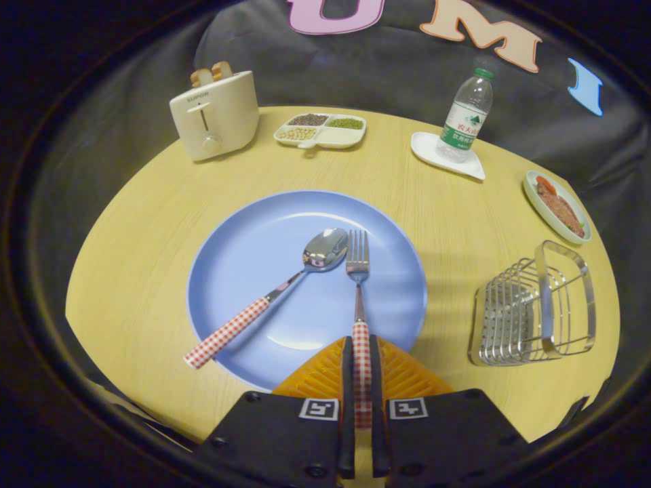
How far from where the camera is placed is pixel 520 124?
34.0 cm

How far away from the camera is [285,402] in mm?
63

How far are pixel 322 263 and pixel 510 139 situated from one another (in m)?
0.668

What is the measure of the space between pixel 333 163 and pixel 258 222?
0.543ft

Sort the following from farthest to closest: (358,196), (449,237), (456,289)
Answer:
1. (358,196)
2. (449,237)
3. (456,289)

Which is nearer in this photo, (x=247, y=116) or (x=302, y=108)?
(x=247, y=116)

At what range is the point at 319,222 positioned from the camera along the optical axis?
0.237 meters

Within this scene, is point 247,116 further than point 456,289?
Yes

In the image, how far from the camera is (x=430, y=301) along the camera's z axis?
191 mm

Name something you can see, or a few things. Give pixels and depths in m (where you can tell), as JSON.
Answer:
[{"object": "toaster", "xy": [215, 115], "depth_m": 0.267}, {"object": "water bottle", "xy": [466, 119]}]

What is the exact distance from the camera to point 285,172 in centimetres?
30.9

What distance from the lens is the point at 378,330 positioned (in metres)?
0.168

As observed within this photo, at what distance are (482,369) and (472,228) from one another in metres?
0.198

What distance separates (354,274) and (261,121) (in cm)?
47.9

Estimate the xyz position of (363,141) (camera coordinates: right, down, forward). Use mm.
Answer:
(62, -217, 363)

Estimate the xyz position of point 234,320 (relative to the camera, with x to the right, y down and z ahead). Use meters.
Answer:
(-0.073, 0.066, 0.154)

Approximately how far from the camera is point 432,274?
0.207 metres

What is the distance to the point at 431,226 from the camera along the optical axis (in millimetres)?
244
